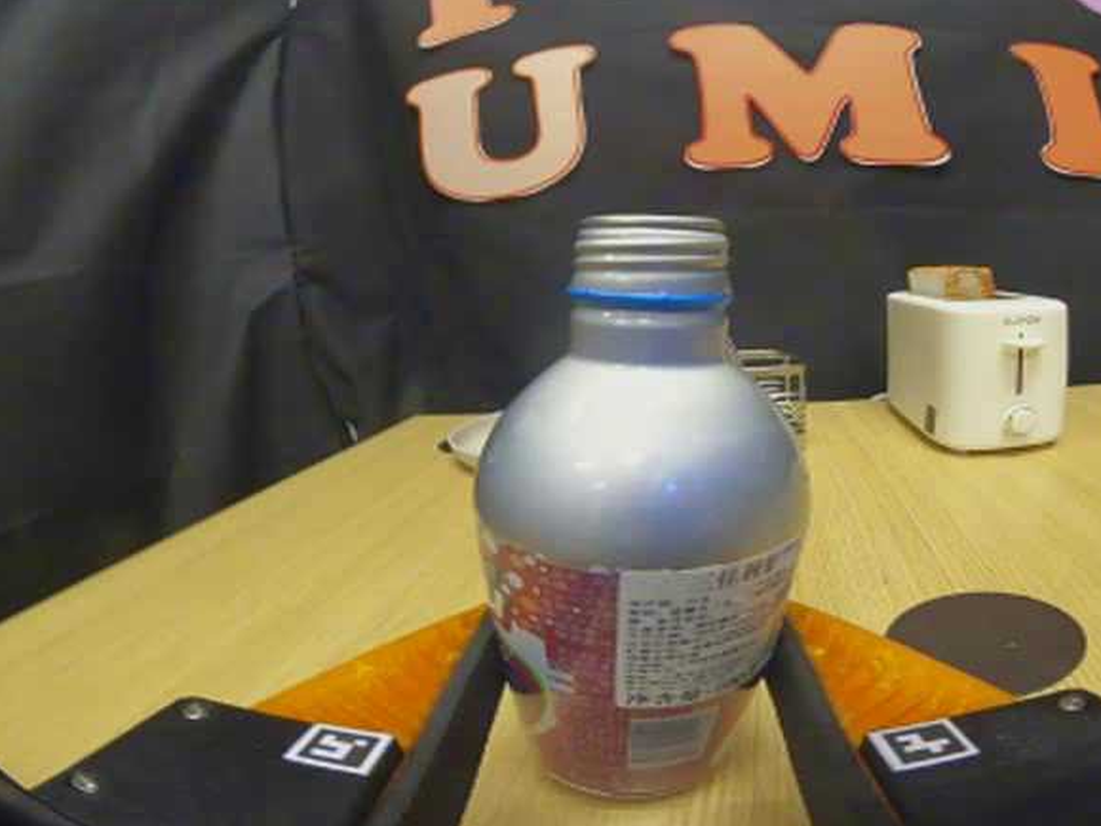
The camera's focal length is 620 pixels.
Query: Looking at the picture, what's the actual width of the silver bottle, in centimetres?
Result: 6cm
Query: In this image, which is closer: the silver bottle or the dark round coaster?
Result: the silver bottle
